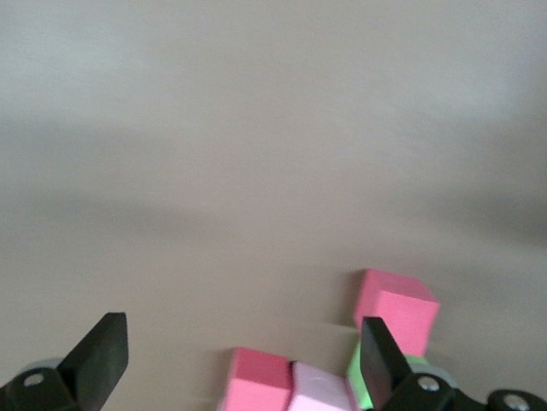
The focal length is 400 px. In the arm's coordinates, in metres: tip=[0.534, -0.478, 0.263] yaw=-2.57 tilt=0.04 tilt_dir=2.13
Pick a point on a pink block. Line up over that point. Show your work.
Pink block: at (400, 299)
Spot straight below the gripper: (260, 211)
Gap right in the image ~ 0.136 m
Gap up in the image ~ -0.078 m
Image right, in the arm's axes = (cos(yaw), sin(yaw)) = (cos(-2.57), sin(-2.57)) = (-0.841, -0.541)
Image up, in the arm's axes = (-sin(yaw), cos(yaw)) = (0.541, -0.841)
Move = gap right * image right + gap up * image up = 0.136 * (-0.841, -0.541) + (-0.078) * (0.541, -0.841) = (-0.157, -0.008) m
New position = tip + move = (0.534, -0.478) + (-0.157, -0.008) = (0.377, -0.486) m
Length of the move = sqrt((-0.157)**2 + (-0.008)**2) = 0.157 m
Lined up already (within 0.02 m)? 0.157 >= 0.02, so no
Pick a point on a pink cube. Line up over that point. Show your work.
Pink cube: at (320, 403)
Spot straight below the gripper: (260, 211)
Gap right in the image ~ 0.058 m
Gap up in the image ~ -0.191 m
Image right, in the arm's axes = (cos(yaw), sin(yaw)) = (cos(-2.57), sin(-2.57)) = (-0.841, -0.541)
Image up, in the arm's axes = (-sin(yaw), cos(yaw)) = (0.541, -0.841)
Move = gap right * image right + gap up * image up = 0.058 * (-0.841, -0.541) + (-0.191) * (0.541, -0.841) = (-0.152, 0.129) m
New position = tip + move = (0.534, -0.478) + (-0.152, 0.129) = (0.382, -0.349) m
Length of the move = sqrt((-0.152)**2 + 0.129**2) = 0.199 m
Lined up already (within 0.02 m)? 0.199 >= 0.02, so no
